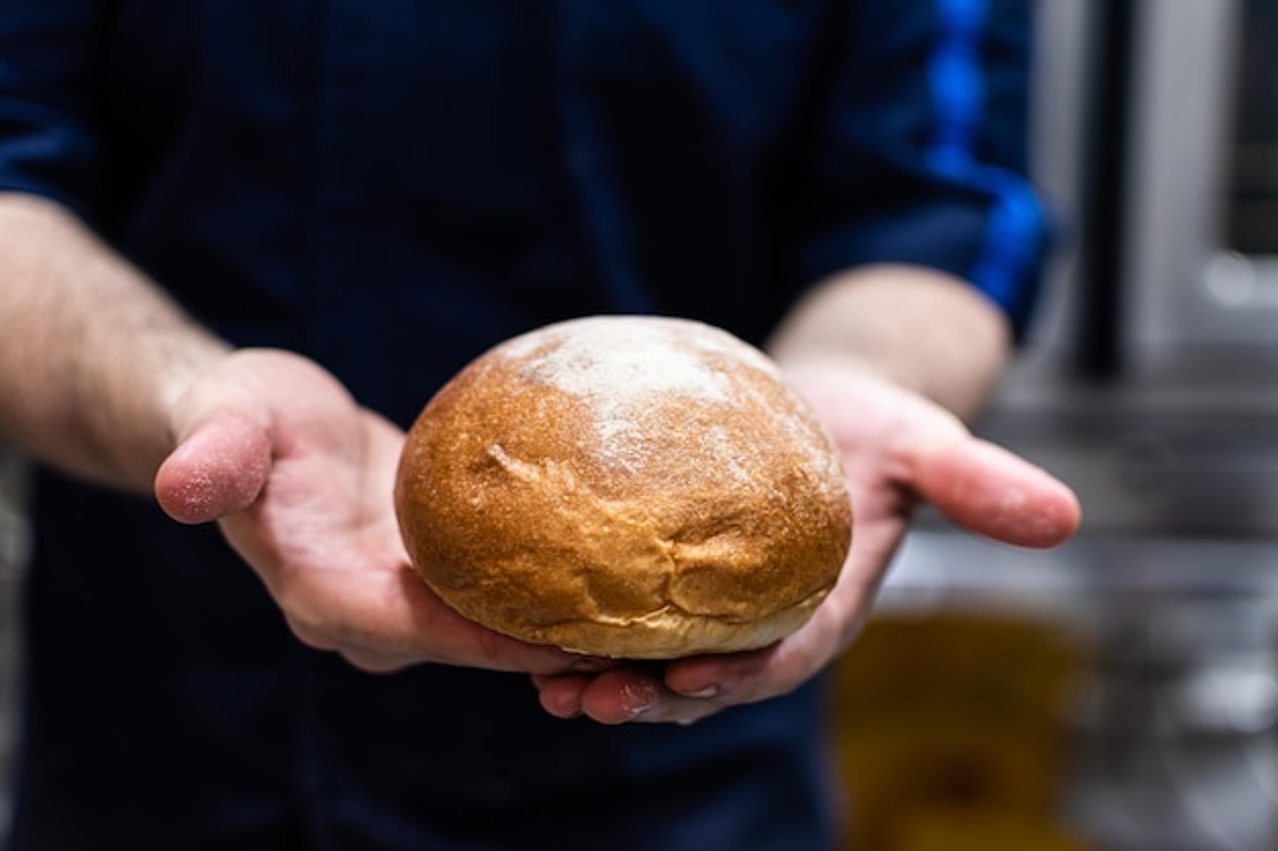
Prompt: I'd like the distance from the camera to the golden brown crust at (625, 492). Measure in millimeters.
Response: Around 612 millimetres

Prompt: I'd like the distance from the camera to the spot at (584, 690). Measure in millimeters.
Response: Around 617 millimetres

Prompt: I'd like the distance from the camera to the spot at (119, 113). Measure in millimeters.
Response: Around 803 millimetres

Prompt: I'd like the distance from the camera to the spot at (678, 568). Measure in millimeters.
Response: Around 607 millimetres

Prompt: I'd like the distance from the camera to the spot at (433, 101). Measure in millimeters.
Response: Around 779 millimetres

